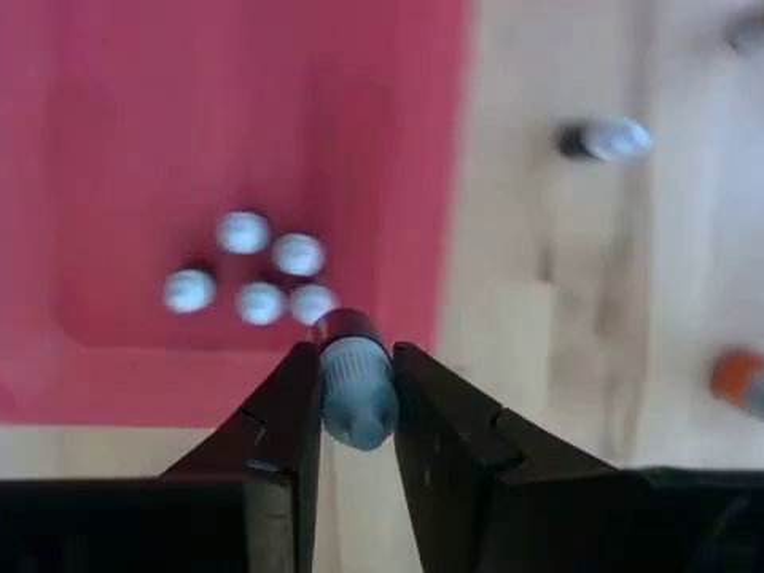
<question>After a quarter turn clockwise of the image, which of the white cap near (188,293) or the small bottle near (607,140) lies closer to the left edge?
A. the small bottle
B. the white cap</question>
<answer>B</answer>
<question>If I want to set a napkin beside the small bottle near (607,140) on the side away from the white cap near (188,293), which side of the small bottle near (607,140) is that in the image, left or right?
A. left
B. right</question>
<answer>B</answer>
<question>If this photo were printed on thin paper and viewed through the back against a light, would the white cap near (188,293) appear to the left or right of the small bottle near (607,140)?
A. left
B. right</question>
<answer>B</answer>
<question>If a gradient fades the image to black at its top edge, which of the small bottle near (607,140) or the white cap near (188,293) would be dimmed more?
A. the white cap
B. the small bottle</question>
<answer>B</answer>
